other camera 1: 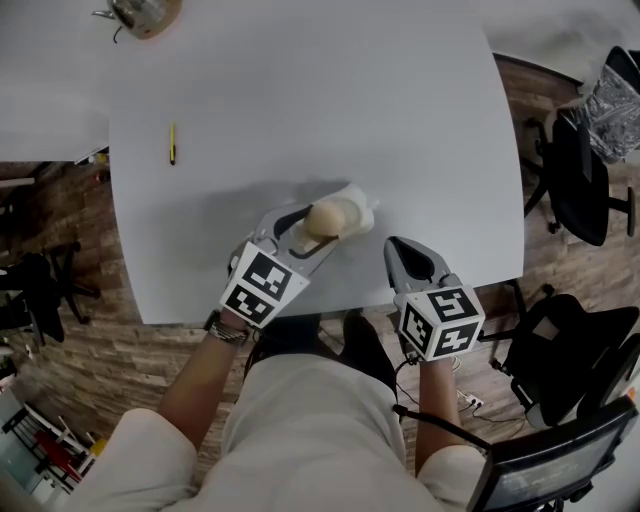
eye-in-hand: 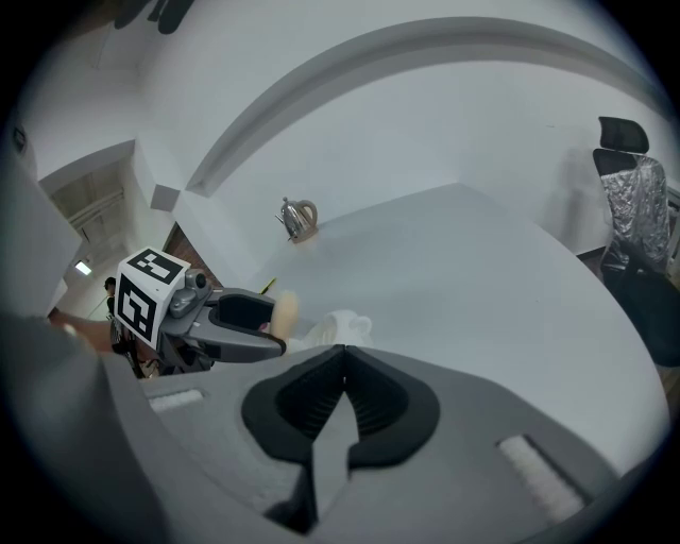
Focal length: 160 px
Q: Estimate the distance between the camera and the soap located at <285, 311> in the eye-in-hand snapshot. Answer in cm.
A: 15.7 cm
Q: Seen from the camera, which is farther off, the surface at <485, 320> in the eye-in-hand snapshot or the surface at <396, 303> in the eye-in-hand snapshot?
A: the surface at <396, 303> in the eye-in-hand snapshot
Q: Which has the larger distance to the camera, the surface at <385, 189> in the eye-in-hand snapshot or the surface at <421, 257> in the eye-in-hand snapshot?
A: the surface at <385, 189> in the eye-in-hand snapshot
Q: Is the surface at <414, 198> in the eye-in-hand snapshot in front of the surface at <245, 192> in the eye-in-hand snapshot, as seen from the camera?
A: yes
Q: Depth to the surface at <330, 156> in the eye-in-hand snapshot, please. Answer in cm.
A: 68.7 cm
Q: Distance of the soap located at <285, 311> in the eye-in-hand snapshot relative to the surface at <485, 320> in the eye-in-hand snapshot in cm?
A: 23.9 cm
